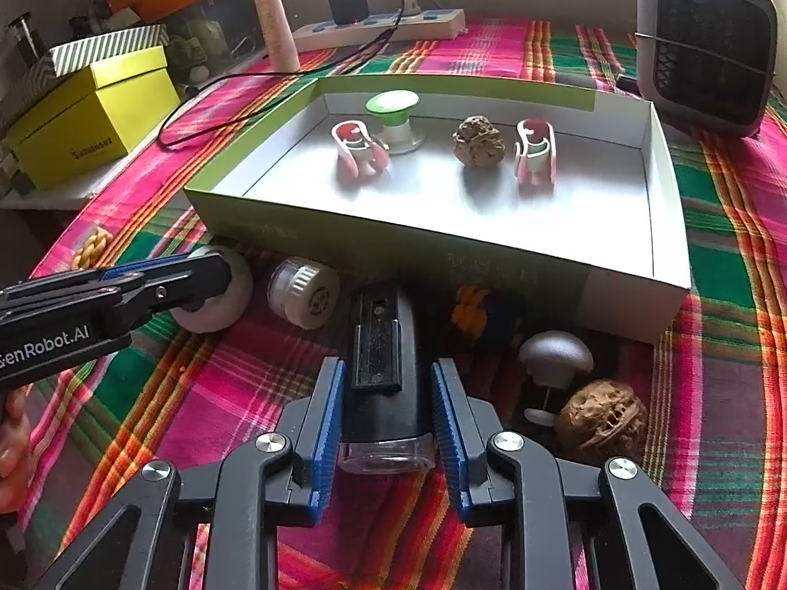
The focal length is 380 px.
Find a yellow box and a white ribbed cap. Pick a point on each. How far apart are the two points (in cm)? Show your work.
Yellow box: pixel (94, 117), depth ≈ 33.7 cm
White ribbed cap: pixel (304, 292), depth ≈ 14.3 cm
Difference in the image plane ≈ 37.3 cm
Depth difference = 33.7 - 14.3 = 19.4 cm
Straight-line distance = sqrt(difference in the image plane^2 + depth difference^2) = sqrt(37.3^2 + 19.4^2) = 42.0 cm
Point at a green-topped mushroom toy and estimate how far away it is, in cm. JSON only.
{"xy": [395, 111], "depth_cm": 21.0}
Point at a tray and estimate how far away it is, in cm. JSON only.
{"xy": [670, 205], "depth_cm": 12.8}
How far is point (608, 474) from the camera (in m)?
0.06
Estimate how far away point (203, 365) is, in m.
0.16
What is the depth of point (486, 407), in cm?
9.3
